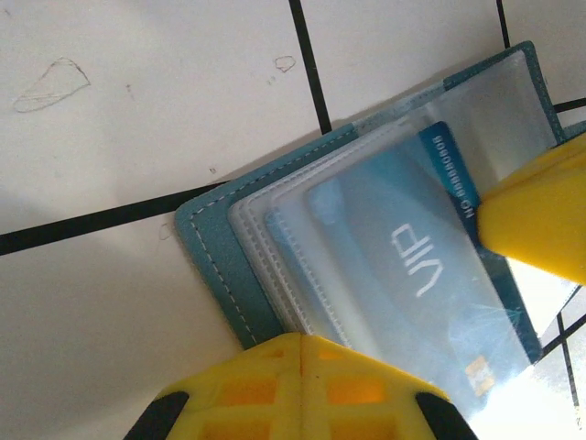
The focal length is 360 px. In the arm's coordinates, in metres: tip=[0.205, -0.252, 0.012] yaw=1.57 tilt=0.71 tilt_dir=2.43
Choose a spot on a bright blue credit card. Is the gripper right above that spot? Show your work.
Bright blue credit card: pixel (430, 243)
Where the gripper would land: (287, 349)
Error right in the picture ≈ 0.040 m
Error up in the picture ≈ 0.028 m
Picture right, in the arm's axes = (cos(yaw), sin(yaw)) = (cos(1.57), sin(1.57)) = (0.001, 1.000)
Picture up, in the arm's axes = (-sin(yaw), cos(yaw)) = (-1.000, 0.001)
Move = error right × picture right + error up × picture up = 0.040 × (0.001, 1.000) + 0.028 × (-1.000, 0.001) = (-0.028, 0.040) m
New position = tip + move = (0.205, -0.252) + (-0.028, 0.040) = (0.177, -0.212) m
Distance to move = √((-0.028)² + 0.040²) = 0.049 m
Lined up (within 0.02 m)? 0.049 ≥ 0.02, so no
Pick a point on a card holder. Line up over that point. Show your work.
Card holder: pixel (215, 252)
Where the gripper would land: (287, 349)
Error right in the picture ≈ -0.021 m
Error up in the picture ≈ 0.026 m
Picture right, in the arm's axes = (cos(yaw), sin(yaw)) = (cos(1.57), sin(1.57)) = (0.001, 1.000)
Picture up, in the arm's axes = (-sin(yaw), cos(yaw)) = (-1.000, 0.001)
Move = error right × picture right + error up × picture up = -0.021 × (0.001, 1.000) + 0.026 × (-1.000, 0.001) = (-0.026, -0.021) m
New position = tip + move = (0.205, -0.252) + (-0.026, -0.021) = (0.179, -0.273) m
Distance to move = √((-0.026)² + (-0.021)²) = 0.033 m
Already lined up (within 0.02 m)? 0.033 ≥ 0.02, so no
